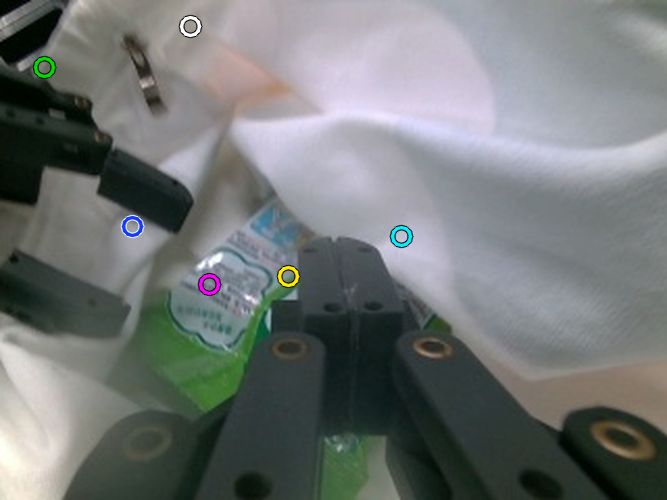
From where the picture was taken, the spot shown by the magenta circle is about 18.2cm away.
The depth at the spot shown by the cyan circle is 15.5cm.
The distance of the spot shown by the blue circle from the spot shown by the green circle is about 8.6cm.
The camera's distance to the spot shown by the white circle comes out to 21.7cm.
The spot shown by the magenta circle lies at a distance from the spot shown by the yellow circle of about 3.3cm.
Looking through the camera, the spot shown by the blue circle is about 20.4cm away.
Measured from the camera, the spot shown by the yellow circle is 18.4cm away.
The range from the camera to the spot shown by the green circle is 20.2cm.
